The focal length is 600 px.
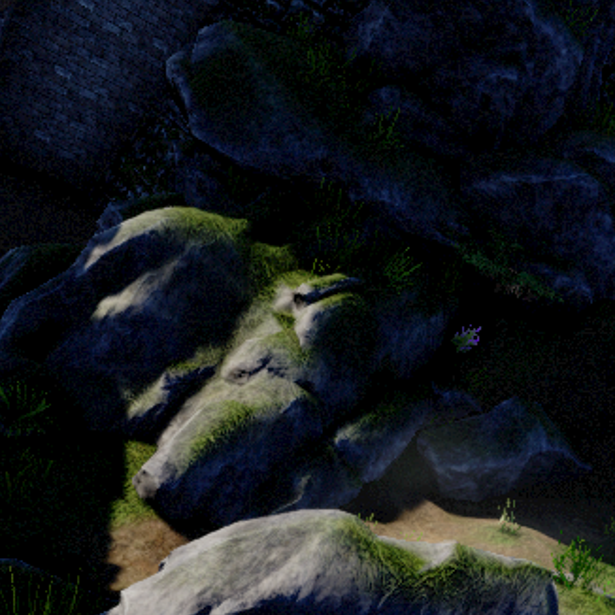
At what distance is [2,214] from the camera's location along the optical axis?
43.1ft

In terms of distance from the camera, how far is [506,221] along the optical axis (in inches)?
463

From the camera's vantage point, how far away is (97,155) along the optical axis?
15.3 meters

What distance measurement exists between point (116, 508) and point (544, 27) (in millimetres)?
10838

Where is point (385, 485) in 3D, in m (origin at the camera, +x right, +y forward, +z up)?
(1.32, 9.64, -2.98)

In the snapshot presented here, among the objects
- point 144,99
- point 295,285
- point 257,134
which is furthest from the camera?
point 144,99

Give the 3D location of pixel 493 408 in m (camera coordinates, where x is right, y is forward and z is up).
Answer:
(3.39, 10.44, -1.86)

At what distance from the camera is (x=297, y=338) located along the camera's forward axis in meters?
9.08

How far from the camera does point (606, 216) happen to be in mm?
11861

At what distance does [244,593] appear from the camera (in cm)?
443

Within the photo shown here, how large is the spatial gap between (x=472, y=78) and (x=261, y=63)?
3.85 metres

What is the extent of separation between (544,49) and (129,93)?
895cm

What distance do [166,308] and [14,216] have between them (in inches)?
238

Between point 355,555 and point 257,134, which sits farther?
point 257,134

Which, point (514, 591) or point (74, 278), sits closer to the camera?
point (514, 591)

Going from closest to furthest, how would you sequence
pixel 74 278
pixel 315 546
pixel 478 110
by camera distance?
pixel 315 546 → pixel 74 278 → pixel 478 110

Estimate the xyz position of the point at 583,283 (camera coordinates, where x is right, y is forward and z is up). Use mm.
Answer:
(5751, 11928, 461)

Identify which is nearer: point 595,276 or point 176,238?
point 176,238

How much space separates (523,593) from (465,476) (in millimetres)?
4929

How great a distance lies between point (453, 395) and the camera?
413 inches

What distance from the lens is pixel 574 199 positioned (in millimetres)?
11591

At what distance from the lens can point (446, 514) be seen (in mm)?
9681

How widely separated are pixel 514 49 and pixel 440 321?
208 inches
